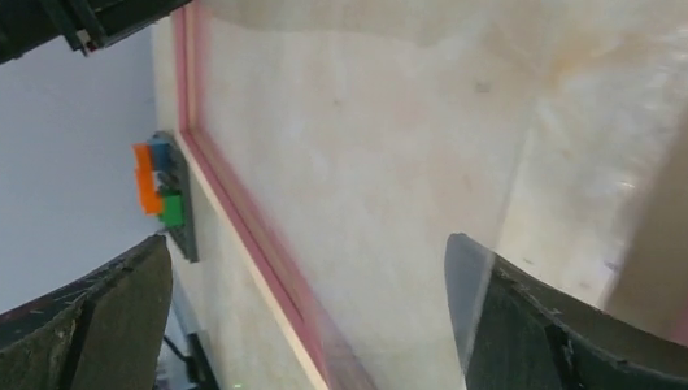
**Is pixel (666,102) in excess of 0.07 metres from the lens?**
yes

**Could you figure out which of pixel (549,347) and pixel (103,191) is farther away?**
Pixel (103,191) is the farther one.

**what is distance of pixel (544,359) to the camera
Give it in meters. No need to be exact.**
Close to 0.09 metres.

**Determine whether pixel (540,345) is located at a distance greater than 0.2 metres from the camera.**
no

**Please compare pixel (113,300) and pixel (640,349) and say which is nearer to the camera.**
I'd say pixel (640,349).

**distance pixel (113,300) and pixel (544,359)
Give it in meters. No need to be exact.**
It's about 0.07 metres.

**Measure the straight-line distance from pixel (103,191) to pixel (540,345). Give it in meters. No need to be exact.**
It's about 0.79 metres.

